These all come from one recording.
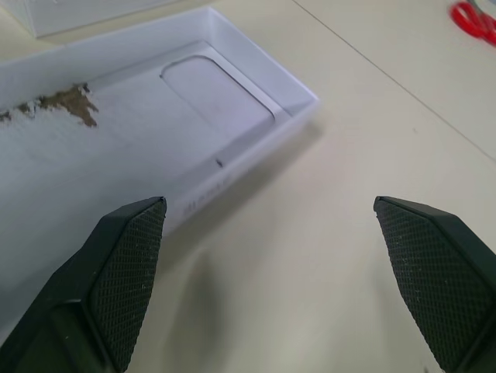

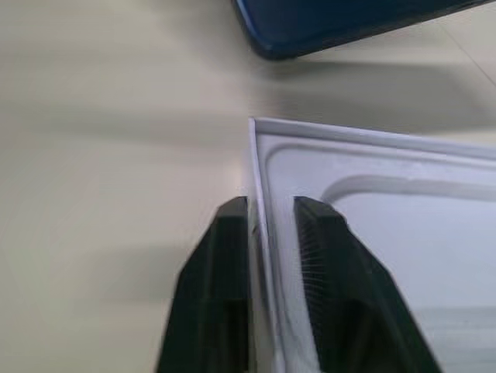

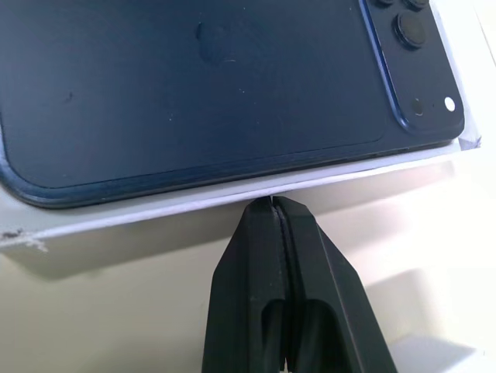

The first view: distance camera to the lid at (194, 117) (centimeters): 19.3
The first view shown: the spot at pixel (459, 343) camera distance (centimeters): 6.5
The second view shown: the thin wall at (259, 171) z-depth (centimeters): 11.0
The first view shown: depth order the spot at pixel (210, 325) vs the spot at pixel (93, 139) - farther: spot at pixel (93, 139)
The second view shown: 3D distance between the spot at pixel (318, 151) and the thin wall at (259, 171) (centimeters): 3.2
